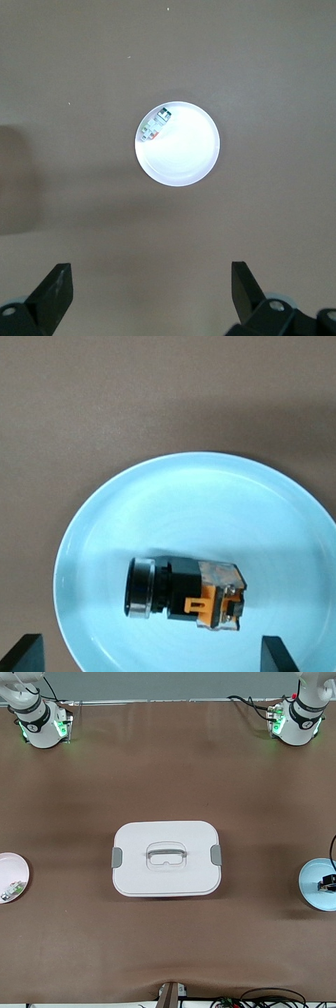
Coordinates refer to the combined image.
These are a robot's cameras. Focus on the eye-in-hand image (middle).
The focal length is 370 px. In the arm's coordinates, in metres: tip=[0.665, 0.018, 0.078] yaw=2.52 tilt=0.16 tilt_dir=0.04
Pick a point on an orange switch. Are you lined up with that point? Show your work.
Orange switch: at (187, 593)
Spot straight below the gripper: (167, 611)
Offset right in the image ≈ 0.012 m
Offset up in the image ≈ 0.011 m
Image right, in the arm's axes = (cos(yaw), sin(yaw)) = (cos(2.52), sin(2.52)) = (-0.813, 0.582)
Image up, in the arm's axes = (-sin(yaw), cos(yaw)) = (-0.582, -0.813)
Move = offset right · image right + offset up · image up = 0.012 · (-0.813, 0.582) + 0.011 · (-0.582, -0.813) = (-0.016, -0.002) m
Target = tip + move = (0.665, 0.018) + (-0.016, -0.002) = (0.649, 0.016) m
Distance to move = √((-0.016)² + (-0.002)²) = 0.016 m
Lined up (within 0.02 m)? 0.016 < 0.02, so yes
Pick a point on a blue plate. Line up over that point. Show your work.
Blue plate: at (287, 522)
Spot straight below the gripper: (167, 611)
Offset right in the image ≈ 0.069 m
Offset up in the image ≈ 0.046 m
Image right, in the arm's axes = (cos(yaw), sin(yaw)) = (cos(2.52), sin(2.52)) = (-0.813, 0.582)
Image up, in the arm's axes = (-sin(yaw), cos(yaw)) = (-0.582, -0.813)
Move = offset right · image right + offset up · image up = 0.069 · (-0.813, 0.582) + 0.046 · (-0.582, -0.813) = (-0.083, 0.003) m
Target = tip + move = (0.665, 0.018) + (-0.083, 0.003) = (0.582, 0.021) m
Distance to move = √((-0.083)² + 0.003²) = 0.083 m
Lined up to begin with (within 0.02 m)? 0.083 ≥ 0.02, so no
